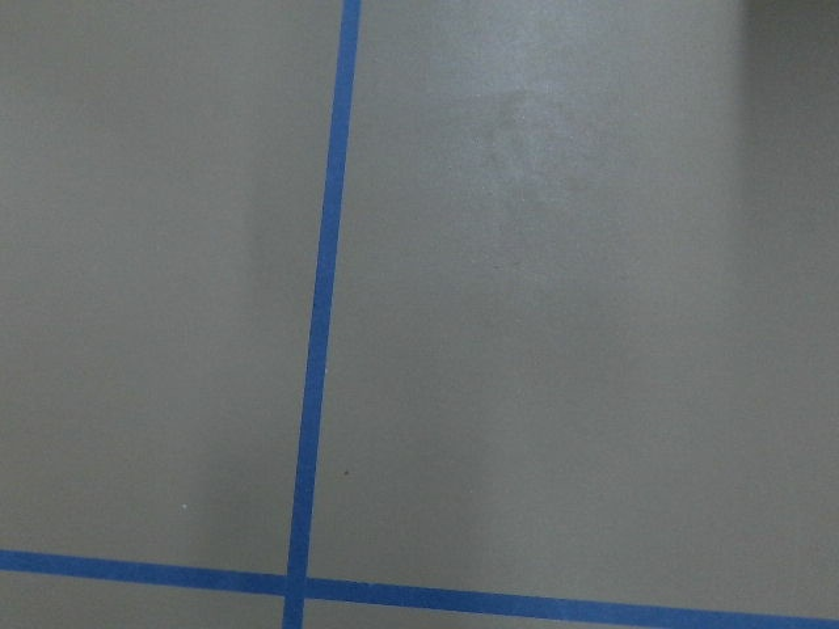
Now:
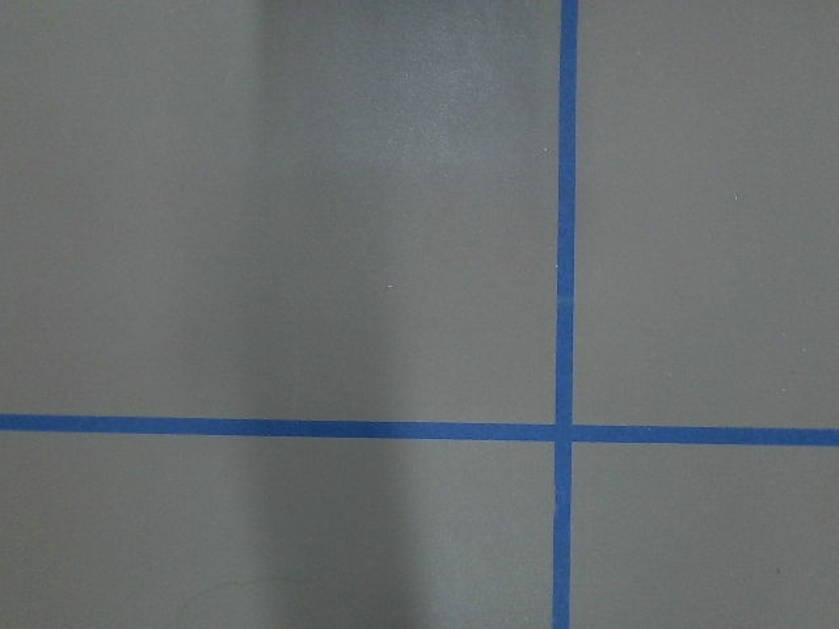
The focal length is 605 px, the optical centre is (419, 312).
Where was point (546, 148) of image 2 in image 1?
out of view
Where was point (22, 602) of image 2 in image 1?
out of view
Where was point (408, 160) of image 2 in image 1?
out of view
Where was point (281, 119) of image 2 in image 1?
[762, 245]
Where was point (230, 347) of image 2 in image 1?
[704, 516]
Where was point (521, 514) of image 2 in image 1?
out of view
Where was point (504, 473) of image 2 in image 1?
out of view
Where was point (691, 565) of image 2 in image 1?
out of view
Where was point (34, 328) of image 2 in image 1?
[461, 477]
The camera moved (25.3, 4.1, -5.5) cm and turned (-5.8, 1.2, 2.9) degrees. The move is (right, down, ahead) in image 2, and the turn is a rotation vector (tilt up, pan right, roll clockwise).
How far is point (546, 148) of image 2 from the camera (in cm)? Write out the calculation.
Same point in image 1: out of view, so can't triangulate
Depth ≈ 36.2 cm
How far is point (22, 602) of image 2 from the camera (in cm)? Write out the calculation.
Same point in image 1: out of view, so can't triangulate
Depth ≈ 36.6 cm
